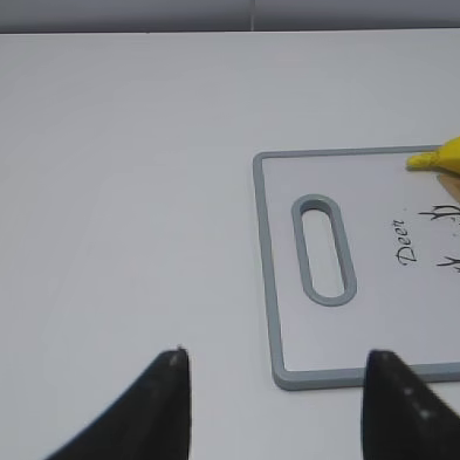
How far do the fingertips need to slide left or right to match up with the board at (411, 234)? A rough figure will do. Right 11 cm.
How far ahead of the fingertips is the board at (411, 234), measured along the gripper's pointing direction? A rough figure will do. 33 cm.
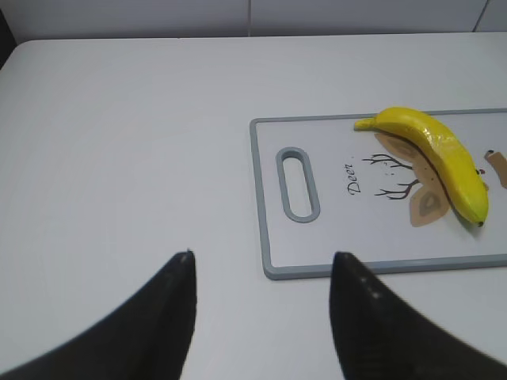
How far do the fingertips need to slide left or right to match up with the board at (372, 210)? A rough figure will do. Right 12 cm.
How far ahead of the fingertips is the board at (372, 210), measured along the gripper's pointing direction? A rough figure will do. 29 cm.
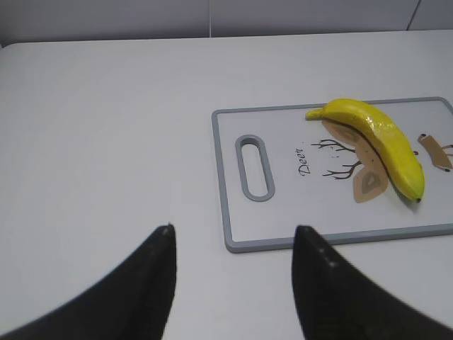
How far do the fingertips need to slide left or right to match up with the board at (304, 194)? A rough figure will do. Right 9 cm.
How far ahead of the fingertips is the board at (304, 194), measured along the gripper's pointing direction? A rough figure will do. 28 cm.
